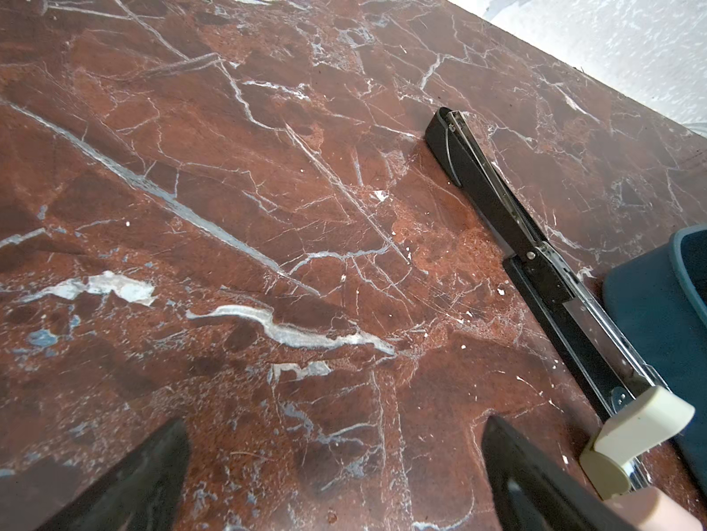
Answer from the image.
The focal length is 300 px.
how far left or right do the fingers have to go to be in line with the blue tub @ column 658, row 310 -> Roughly 26.1 centimetres to the right.
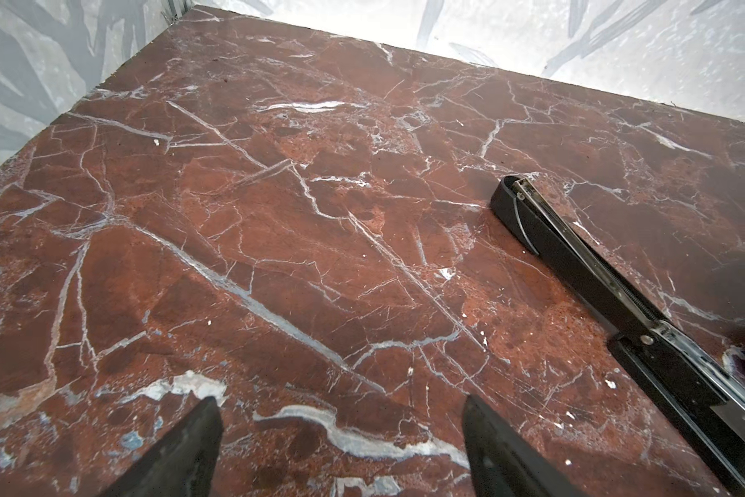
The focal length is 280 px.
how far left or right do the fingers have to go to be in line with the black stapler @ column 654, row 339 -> Roughly 20.5 centimetres to the right.
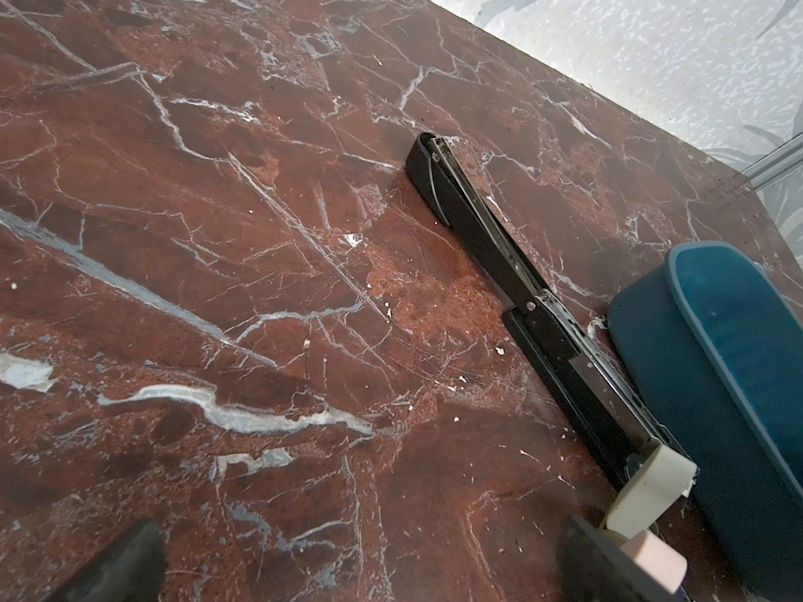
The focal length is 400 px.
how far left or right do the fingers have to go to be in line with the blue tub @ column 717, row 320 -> Roughly 33.9 centimetres to the right.
